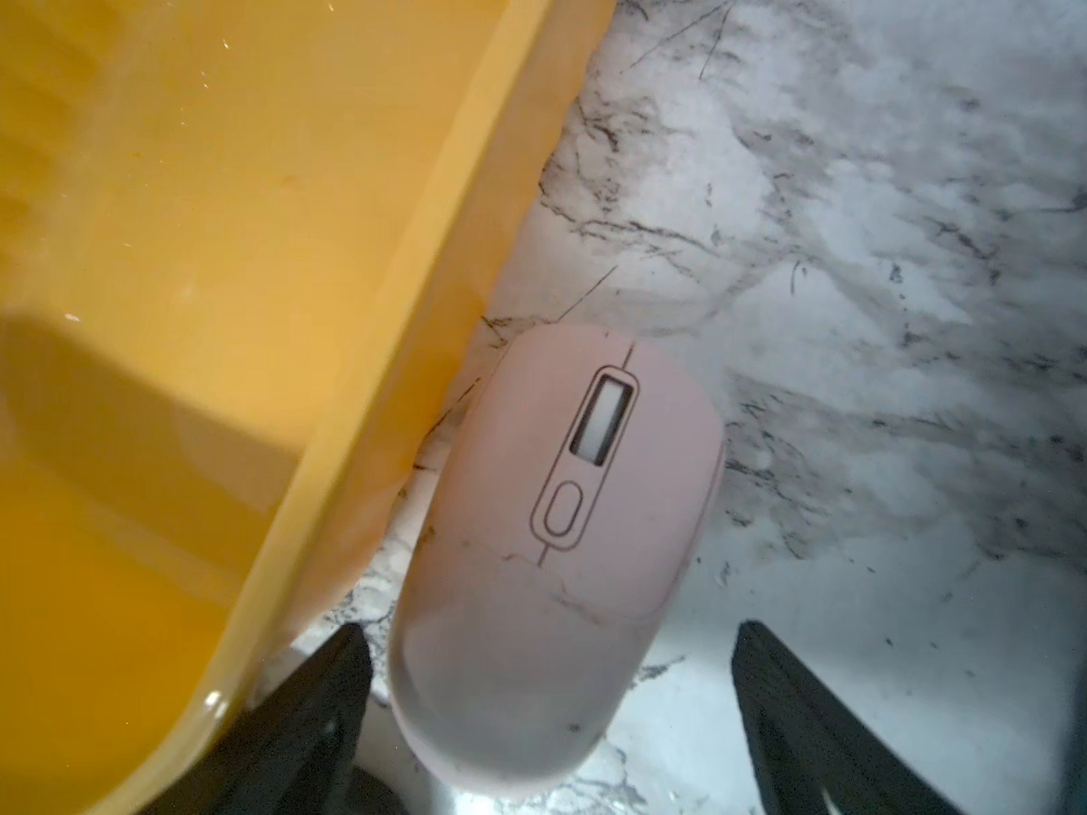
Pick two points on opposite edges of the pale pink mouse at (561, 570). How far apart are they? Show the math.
Real size ≈ 5.3 cm
Edges: (427, 517), (667, 612)
Apparent size = √((667 − 427)² + (612 − 517)²) = 258 px
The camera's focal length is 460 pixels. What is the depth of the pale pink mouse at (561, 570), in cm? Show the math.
Distance from the camera = focal length × real size / apparent size = 460 × 5.3 / 258 = 9.4 cm
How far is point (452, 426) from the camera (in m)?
0.127
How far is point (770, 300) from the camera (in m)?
0.123
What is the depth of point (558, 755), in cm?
8.8
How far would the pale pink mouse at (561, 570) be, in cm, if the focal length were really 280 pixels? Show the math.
Distance from the camera = focal length × real size / apparent size = 280 × 5.3 / 258 = 5.8 cm
